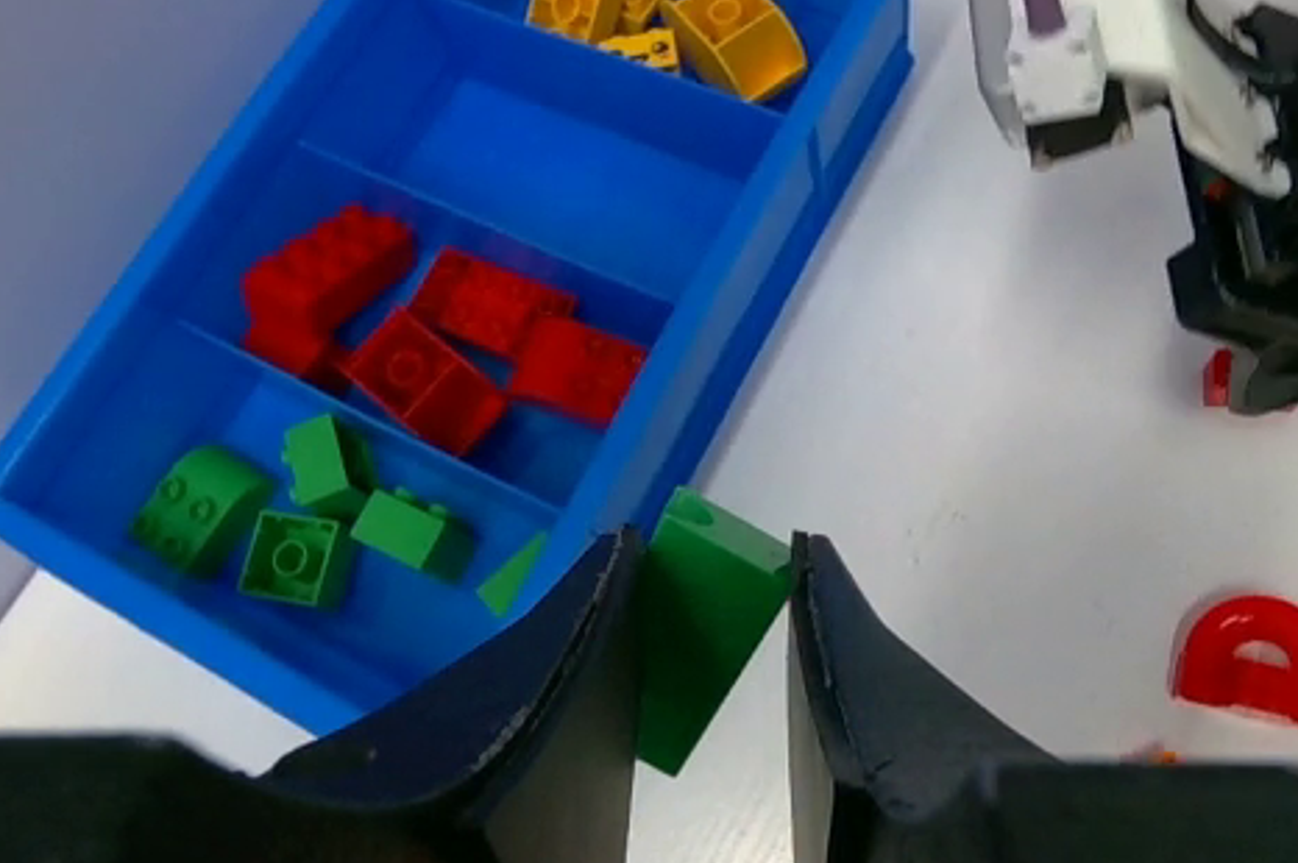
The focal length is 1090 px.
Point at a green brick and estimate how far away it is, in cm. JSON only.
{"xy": [296, 563], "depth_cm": 41.0}
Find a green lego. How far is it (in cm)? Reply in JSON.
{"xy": [196, 516], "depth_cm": 41.1}
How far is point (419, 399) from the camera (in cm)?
39.1
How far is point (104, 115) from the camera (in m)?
0.39
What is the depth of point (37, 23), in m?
0.35
